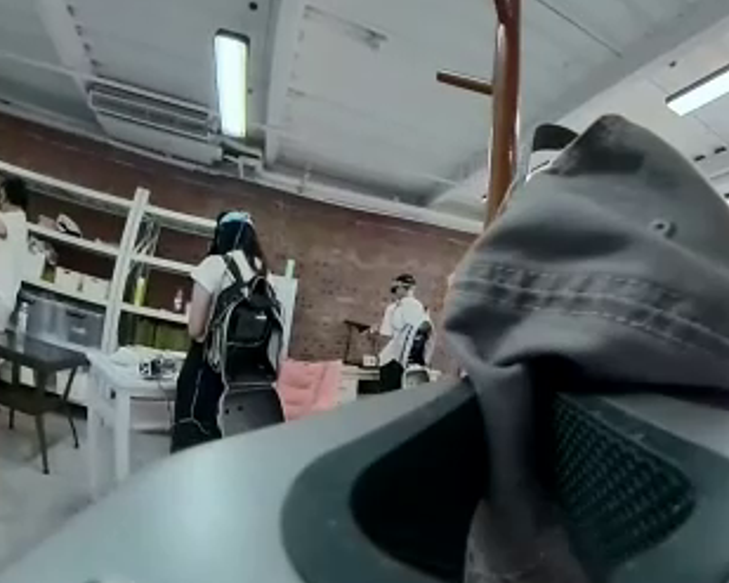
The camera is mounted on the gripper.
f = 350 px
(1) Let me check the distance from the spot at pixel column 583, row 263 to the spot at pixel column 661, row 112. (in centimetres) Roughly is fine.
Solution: roughly 309 cm
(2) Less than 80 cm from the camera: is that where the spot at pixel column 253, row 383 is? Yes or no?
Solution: no
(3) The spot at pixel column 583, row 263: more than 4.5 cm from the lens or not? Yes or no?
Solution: yes
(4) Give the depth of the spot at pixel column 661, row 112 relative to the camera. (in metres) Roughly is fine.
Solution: 1.83 m from the camera.
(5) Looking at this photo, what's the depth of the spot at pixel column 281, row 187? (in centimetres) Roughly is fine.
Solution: Around 394 cm.
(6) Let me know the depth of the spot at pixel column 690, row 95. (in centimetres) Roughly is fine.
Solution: The depth is 124 cm.
